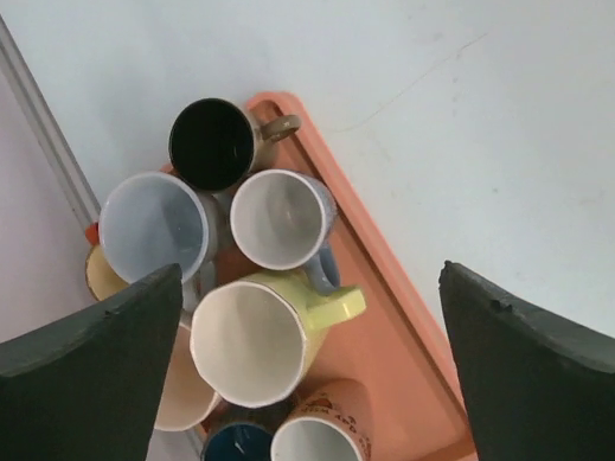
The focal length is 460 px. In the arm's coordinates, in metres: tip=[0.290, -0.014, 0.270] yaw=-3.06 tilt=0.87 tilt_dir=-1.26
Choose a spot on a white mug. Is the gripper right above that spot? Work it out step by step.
White mug: pixel (282, 216)
Where the gripper would land: (394, 227)
Gap right in the image: about -0.080 m
Gap up in the image: about 0.012 m
Image right, in the arm's axes = (cos(yaw), sin(yaw)) = (cos(-3.06), sin(-3.06)) = (-0.997, -0.082)
Image up, in the arm's axes = (-sin(yaw), cos(yaw)) = (0.082, -0.997)
Move = gap right * image right + gap up * image up = -0.080 * (-0.997, -0.082) + 0.012 * (0.082, -0.997) = (0.081, -0.005) m
New position = tip + move = (0.290, -0.014) + (0.081, -0.005) = (0.371, -0.019) m
Length of the move = sqrt(0.081^2 + (-0.005)^2) = 0.081 m
Lined up (within 0.02 m)? 0.081 >= 0.02, so no
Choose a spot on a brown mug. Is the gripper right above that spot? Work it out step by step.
Brown mug: pixel (219, 143)
Where the gripper would land: (394, 227)
Gap right in the image: about -0.135 m
Gap up in the image: about 0.070 m
Image right, in the arm's axes = (cos(yaw), sin(yaw)) = (cos(-3.06), sin(-3.06)) = (-0.997, -0.082)
Image up, in the arm's axes = (-sin(yaw), cos(yaw)) = (0.082, -0.997)
Move = gap right * image right + gap up * image up = -0.135 * (-0.997, -0.082) + 0.070 * (0.082, -0.997) = (0.140, -0.059) m
New position = tip + move = (0.290, -0.014) + (0.140, -0.059) = (0.430, -0.073) m
Length of the move = sqrt(0.140^2 + (-0.059)^2) = 0.152 m
Lined up (within 0.02 m)? 0.152 >= 0.02, so no
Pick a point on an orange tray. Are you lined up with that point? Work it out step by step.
Orange tray: pixel (392, 349)
Where the gripper would land: (394, 227)
Gap right in the image: about 0.001 m
Gap up in the image: about -0.102 m
Image right, in the arm's axes = (cos(yaw), sin(yaw)) = (cos(-3.06), sin(-3.06)) = (-0.997, -0.082)
Image up, in the arm's axes = (-sin(yaw), cos(yaw)) = (0.082, -0.997)
Move = gap right * image right + gap up * image up = 0.001 * (-0.997, -0.082) + (-0.102) * (0.082, -0.997) = (-0.009, 0.102) m
New position = tip + move = (0.290, -0.014) + (-0.009, 0.102) = (0.281, 0.088) m
Length of the move = sqrt((-0.009)^2 + 0.102^2) = 0.102 m
Lined up (within 0.02 m)? 0.102 >= 0.02, so no
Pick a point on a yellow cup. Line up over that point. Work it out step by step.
Yellow cup: pixel (261, 327)
Where the gripper would land: (394, 227)
Gap right in the image: about -0.077 m
Gap up in the image: about -0.062 m
Image right, in the arm's axes = (cos(yaw), sin(yaw)) = (cos(-3.06), sin(-3.06)) = (-0.997, -0.082)
Image up, in the arm's axes = (-sin(yaw), cos(yaw)) = (0.082, -0.997)
Move = gap right * image right + gap up * image up = -0.077 * (-0.997, -0.082) + (-0.062) * (0.082, -0.997) = (0.072, 0.068) m
New position = tip + move = (0.290, -0.014) + (0.072, 0.068) = (0.362, 0.054) m
Length of the move = sqrt(0.072^2 + 0.068^2) = 0.099 m
Lined up already (within 0.02 m)? 0.099 >= 0.02, so no
